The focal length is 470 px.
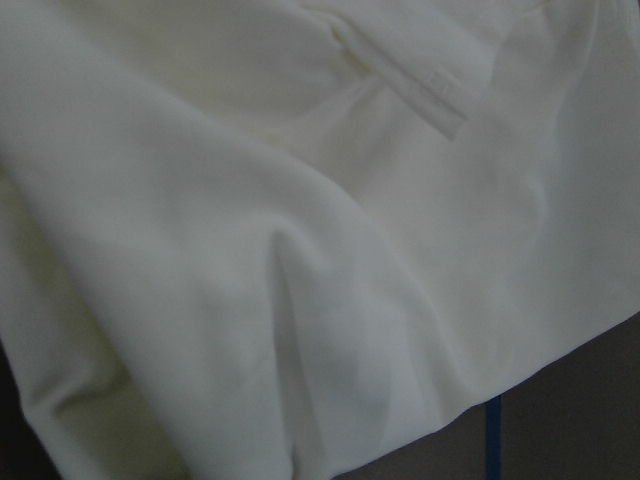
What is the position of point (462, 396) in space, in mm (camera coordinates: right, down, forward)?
(65, 70, 212)

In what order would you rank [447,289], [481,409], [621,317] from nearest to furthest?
[447,289] → [481,409] → [621,317]

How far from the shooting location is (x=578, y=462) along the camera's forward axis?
0.875 ft

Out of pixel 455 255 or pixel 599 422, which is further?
pixel 599 422

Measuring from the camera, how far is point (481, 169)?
21.7cm

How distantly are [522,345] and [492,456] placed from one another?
0.194 ft

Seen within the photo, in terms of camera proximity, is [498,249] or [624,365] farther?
[624,365]

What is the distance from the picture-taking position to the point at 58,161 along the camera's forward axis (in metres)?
0.138

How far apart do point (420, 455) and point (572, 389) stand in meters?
0.107

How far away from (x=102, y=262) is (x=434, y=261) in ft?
0.444

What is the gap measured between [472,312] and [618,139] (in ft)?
0.446

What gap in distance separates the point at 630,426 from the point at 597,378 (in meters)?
0.050

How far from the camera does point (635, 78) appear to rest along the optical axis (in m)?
0.253

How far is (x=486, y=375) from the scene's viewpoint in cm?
22.1

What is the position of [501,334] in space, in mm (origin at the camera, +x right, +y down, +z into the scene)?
(89, 45, 228)

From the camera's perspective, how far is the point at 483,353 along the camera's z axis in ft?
0.724

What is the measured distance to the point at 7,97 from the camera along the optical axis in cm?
13.6

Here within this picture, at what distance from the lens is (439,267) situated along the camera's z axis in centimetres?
21.0

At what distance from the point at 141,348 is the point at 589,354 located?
9.63 inches

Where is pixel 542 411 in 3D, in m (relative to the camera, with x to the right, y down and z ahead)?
(0.120, 0.091, 0.251)

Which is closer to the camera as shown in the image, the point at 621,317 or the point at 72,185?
the point at 72,185

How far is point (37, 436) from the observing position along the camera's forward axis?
0.457 ft

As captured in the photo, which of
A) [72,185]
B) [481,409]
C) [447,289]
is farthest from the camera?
[481,409]
